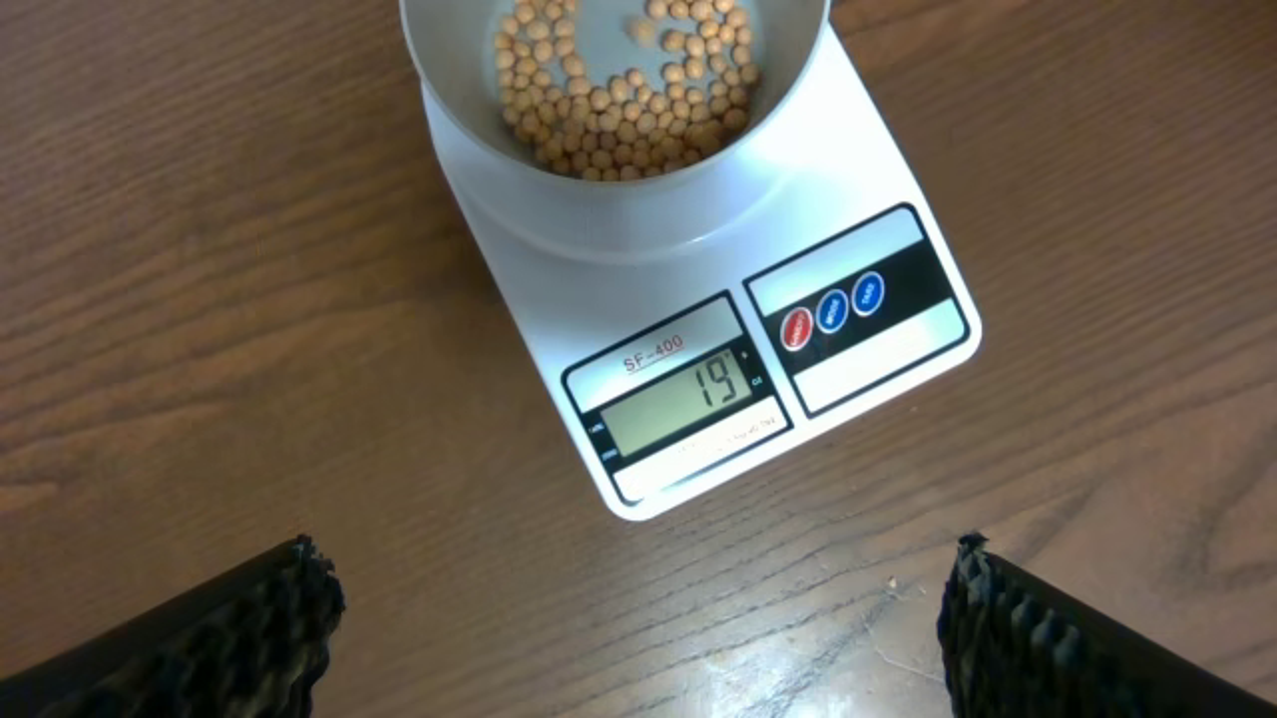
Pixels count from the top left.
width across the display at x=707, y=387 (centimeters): 2
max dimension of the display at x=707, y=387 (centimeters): 5
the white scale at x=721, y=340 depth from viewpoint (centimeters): 23
